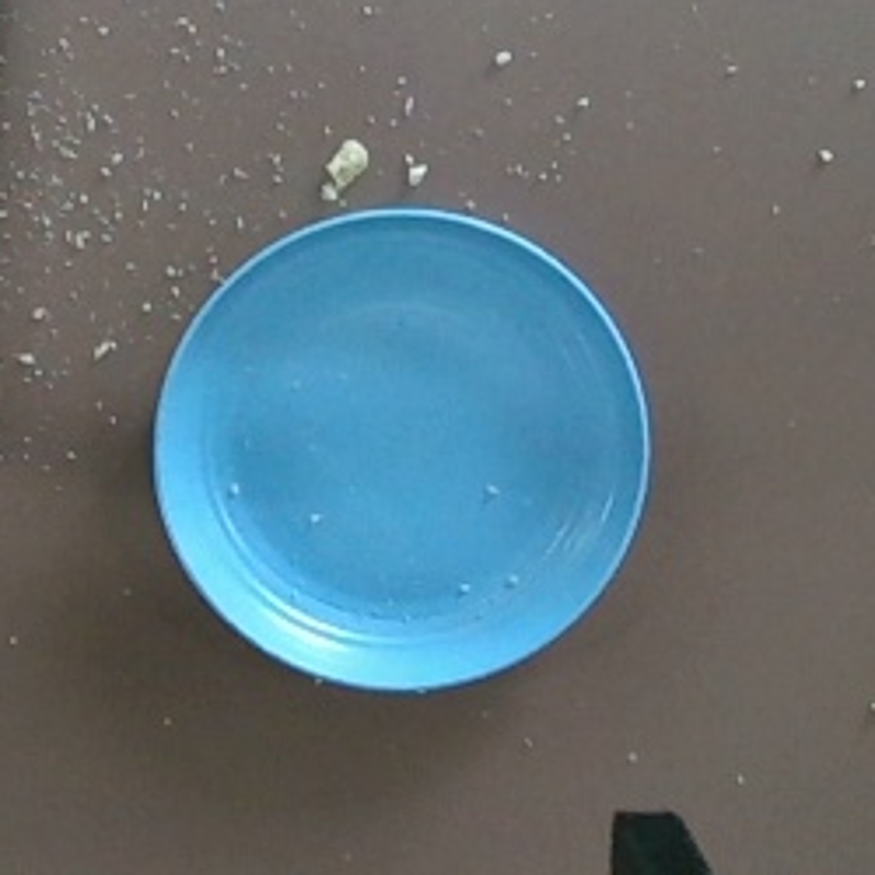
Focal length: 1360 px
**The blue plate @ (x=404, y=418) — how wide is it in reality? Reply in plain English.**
Looks like 19.7 cm.

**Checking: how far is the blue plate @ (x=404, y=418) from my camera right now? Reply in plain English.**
55.8 cm.

